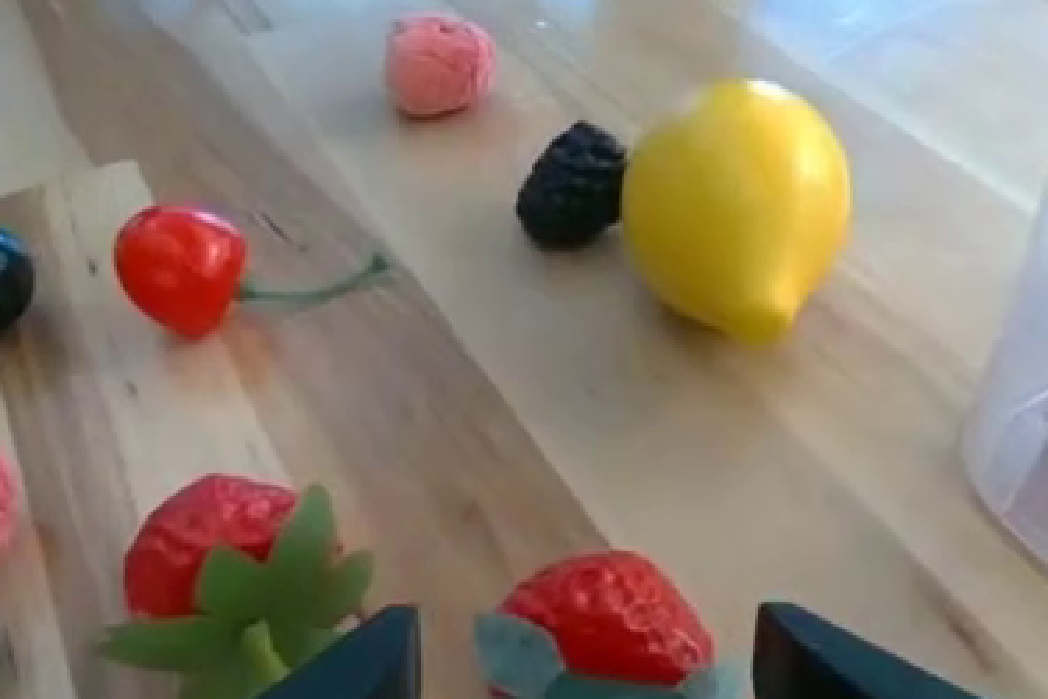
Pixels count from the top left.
**Reading the photo right to left like a line of Arabic text, do you come to the yellow lemon after or before the photo's centre?**
before

**In photo terms, if a rope tied to the yellow lemon is pulled leftwards, does the yellow lemon move toward the centre or away from the centre?**
toward the centre

